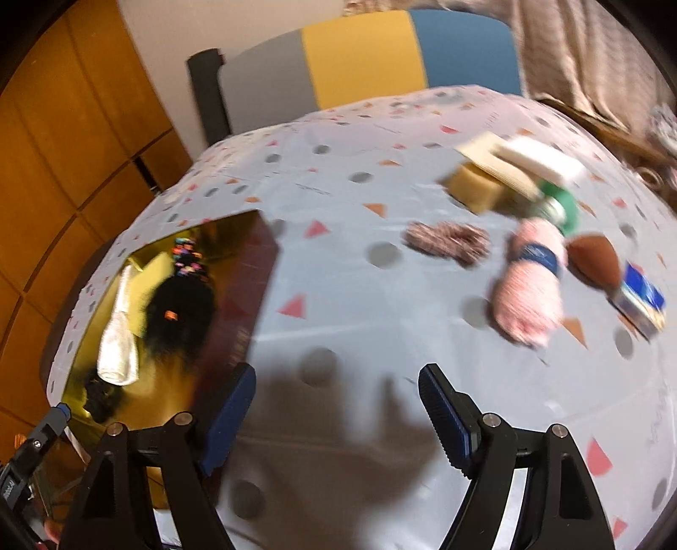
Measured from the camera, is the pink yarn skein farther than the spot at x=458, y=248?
nope
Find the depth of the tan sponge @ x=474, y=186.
around 24.6cm
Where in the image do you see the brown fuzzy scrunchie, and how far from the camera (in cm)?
x=447, y=241, 22.2cm
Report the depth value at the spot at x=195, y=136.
around 111.8cm
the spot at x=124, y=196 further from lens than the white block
yep
